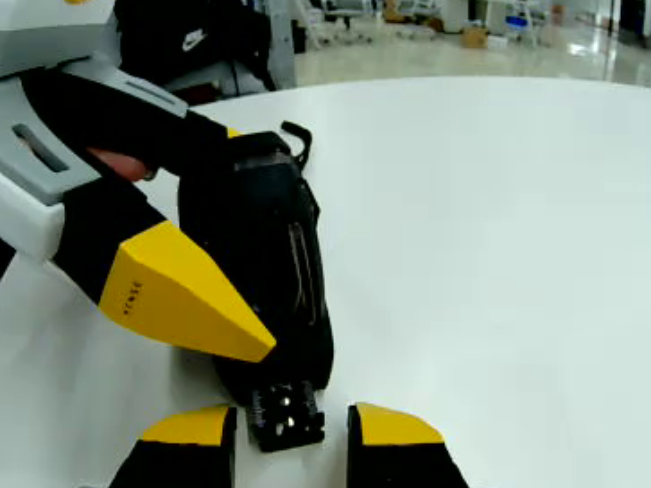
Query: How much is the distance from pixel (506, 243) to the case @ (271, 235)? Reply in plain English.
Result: That's roughly 6.5in.
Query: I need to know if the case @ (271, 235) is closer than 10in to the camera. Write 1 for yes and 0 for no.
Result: 1
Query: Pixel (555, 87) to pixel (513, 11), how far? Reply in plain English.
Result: Close to 175.3in.
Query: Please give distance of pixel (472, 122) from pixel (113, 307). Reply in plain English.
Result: About 15.2in.
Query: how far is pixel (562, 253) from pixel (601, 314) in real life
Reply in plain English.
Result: I'd say 2.1in.
